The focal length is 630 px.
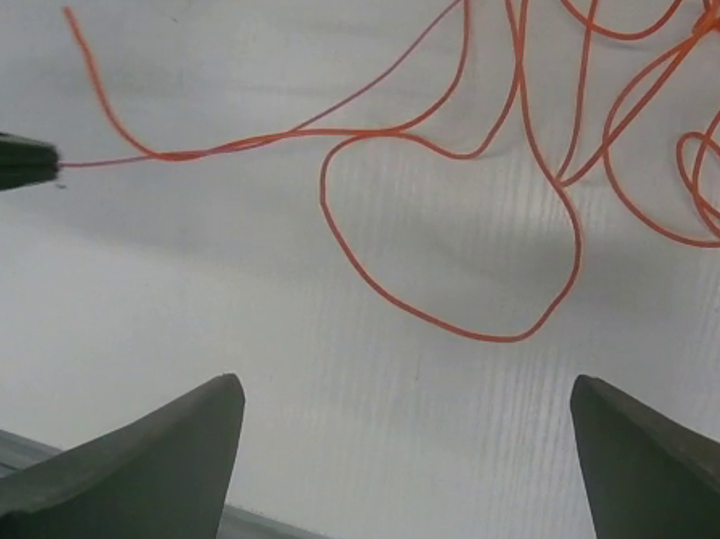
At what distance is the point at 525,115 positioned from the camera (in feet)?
0.794

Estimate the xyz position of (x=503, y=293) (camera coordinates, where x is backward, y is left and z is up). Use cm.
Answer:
(-25.0, -5.8, -0.9)

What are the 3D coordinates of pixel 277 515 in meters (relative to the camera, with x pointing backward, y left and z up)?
(-0.307, 0.040, -0.121)

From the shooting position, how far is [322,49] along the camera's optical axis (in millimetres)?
276

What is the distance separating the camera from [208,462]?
12.8 cm

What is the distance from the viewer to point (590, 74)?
0.761ft

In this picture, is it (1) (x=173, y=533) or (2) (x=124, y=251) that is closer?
(1) (x=173, y=533)

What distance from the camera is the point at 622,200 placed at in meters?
0.229

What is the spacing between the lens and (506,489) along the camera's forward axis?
25.9 cm

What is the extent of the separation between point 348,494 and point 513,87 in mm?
192

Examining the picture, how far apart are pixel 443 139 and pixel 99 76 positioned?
17.8cm

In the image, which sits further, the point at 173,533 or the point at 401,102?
the point at 401,102

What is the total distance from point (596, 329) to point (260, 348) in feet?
0.502

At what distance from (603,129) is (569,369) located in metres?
0.092

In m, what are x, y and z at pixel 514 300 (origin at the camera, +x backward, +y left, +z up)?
(-0.249, -0.062, -0.012)

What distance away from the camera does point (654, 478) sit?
9.5 centimetres

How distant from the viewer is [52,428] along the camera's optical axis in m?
0.361

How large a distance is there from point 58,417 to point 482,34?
298 mm

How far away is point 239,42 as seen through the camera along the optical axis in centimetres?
29.1

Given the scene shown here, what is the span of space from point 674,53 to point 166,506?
217 millimetres

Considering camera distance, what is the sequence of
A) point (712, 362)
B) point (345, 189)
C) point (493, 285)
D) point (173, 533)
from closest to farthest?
point (173, 533) → point (712, 362) → point (493, 285) → point (345, 189)

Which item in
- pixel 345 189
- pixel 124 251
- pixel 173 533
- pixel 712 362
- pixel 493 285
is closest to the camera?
pixel 173 533

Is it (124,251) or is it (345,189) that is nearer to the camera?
(345,189)
